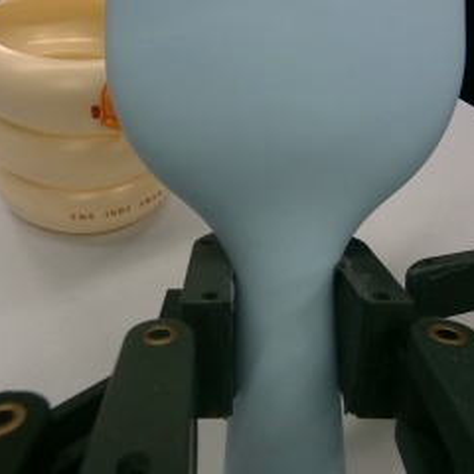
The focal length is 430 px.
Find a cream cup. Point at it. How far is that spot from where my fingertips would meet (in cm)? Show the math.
Where the fingertips would meet: pixel (277, 265), depth ~ 11.4 cm
Cream cup: pixel (93, 212), depth ~ 22.6 cm
Ahead = object depth - fingertip depth = 22.6 - 11.4 = 11.2 cm
Right of the fingertips ~ -8.7 cm
Down from the fingertips ~ -2.1 cm
Distance = sqrt(ahead**2 + right**2 + down**2) = sqrt(11.2**2 + (-8.7)**2 + (-2.1)**2) = 14.3 cm
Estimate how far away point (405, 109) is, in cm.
8.2
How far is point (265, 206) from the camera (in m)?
0.087
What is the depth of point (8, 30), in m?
0.220
